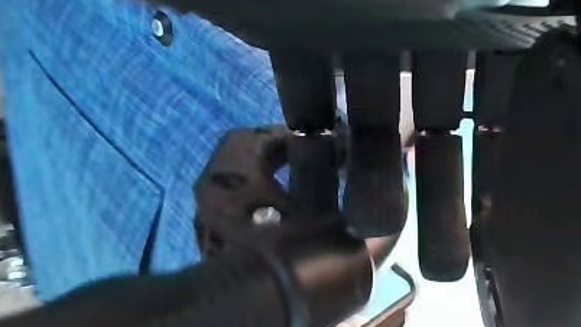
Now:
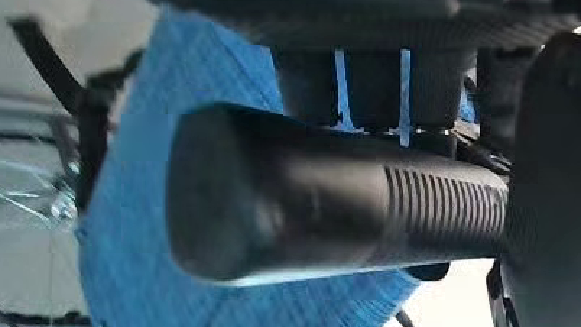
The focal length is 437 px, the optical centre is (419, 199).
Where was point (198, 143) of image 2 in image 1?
moved
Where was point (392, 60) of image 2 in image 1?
on the gripper
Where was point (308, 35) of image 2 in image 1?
on the gripper
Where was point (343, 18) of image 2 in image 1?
on the gripper
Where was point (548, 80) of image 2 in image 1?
on the gripper
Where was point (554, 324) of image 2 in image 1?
on the gripper
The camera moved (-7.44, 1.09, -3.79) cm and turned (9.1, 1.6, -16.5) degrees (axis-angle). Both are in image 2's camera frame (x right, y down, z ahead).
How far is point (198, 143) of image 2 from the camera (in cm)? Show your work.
Match in image 1: it moved, so can't triangulate
Depth ≈ 8.3 cm
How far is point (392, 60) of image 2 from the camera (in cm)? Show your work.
Match in image 1: it moves with the camera, so can't triangulate
Depth ≈ 11.0 cm
